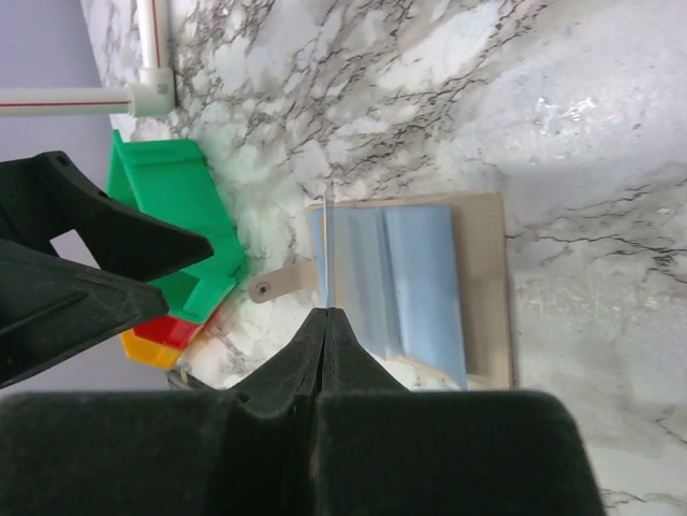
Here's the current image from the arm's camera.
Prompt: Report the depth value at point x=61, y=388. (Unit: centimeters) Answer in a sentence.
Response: From where the picture was taken, point x=61, y=388 is about 70.3 cm away.

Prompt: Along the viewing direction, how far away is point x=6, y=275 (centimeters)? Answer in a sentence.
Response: Along the camera's viewing axis, point x=6, y=275 is 18.7 cm out.

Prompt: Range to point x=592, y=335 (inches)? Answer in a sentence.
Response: Seen from the camera, point x=592, y=335 lies at a depth of 7.0 in.

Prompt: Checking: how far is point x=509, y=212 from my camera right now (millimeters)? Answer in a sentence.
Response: Point x=509, y=212 lies at roughly 195 mm from the camera.

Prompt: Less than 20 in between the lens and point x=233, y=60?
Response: Yes.

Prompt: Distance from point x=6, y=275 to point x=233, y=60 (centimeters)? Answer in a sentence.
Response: A straight line from point x=233, y=60 to point x=6, y=275 would be 24.6 cm long.

